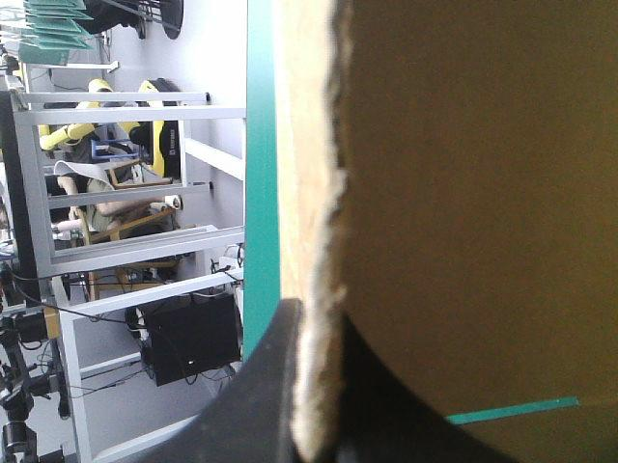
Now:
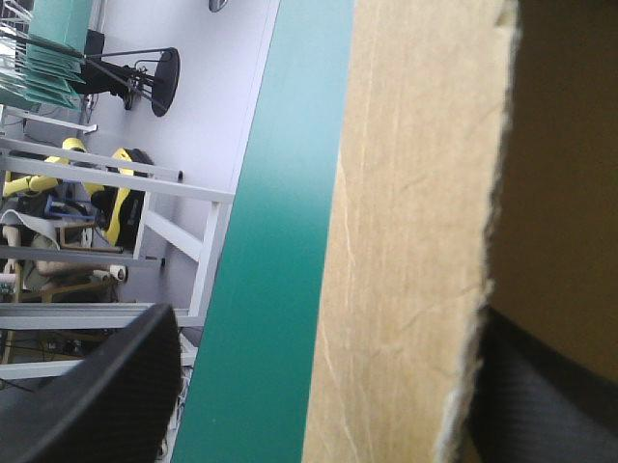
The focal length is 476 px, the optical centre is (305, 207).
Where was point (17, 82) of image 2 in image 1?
[28, 32]
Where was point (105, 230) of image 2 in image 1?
[151, 164]
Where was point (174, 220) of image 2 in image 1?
[212, 143]
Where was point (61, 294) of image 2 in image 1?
[126, 230]
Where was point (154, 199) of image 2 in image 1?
[188, 126]
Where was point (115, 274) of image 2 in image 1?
[171, 203]
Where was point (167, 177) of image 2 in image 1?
[196, 102]
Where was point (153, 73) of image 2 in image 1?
out of view
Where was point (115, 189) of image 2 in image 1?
[149, 123]
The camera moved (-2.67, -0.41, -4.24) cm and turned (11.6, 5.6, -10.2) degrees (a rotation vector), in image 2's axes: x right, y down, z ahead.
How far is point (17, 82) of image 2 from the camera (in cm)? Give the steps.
Match in image 1: (28, 32)
Lens distortion: small
Without the rotation = (28, 32) rotated by (-11.6, -5.6, 10.2) degrees = (10, 79)
Disparity in x = 10 - 17 = -7 px, too small to triangulate
Depth ≈ 332.7 cm
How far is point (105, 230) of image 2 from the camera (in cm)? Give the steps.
Match in image 1: (151, 164)
Lens distortion: small
Without the rotation = (151, 164) rotated by (-11.6, -5.6, 10.2) degrees = (100, 229)
Disparity in x = 100 - 105 = -5 px, too small to triangulate
Depth ≈ 363.2 cm
